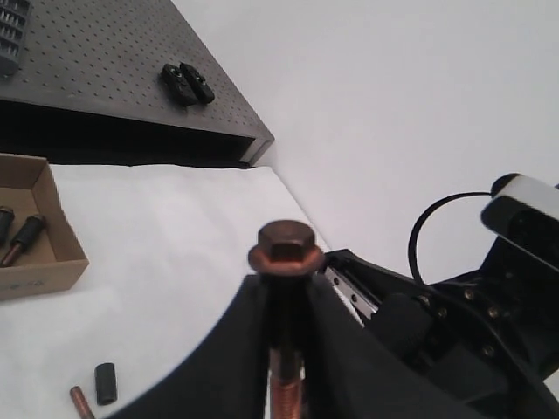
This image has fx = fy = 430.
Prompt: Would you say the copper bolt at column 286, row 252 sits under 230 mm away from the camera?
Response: yes

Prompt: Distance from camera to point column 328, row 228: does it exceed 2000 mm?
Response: no

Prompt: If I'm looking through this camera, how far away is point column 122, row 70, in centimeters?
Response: ~74.0 cm

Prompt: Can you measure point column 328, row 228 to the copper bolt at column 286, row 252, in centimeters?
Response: ~81.1 cm

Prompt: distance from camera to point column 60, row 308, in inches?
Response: ~17.8 in

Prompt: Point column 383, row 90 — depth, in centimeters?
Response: ~81.4 cm

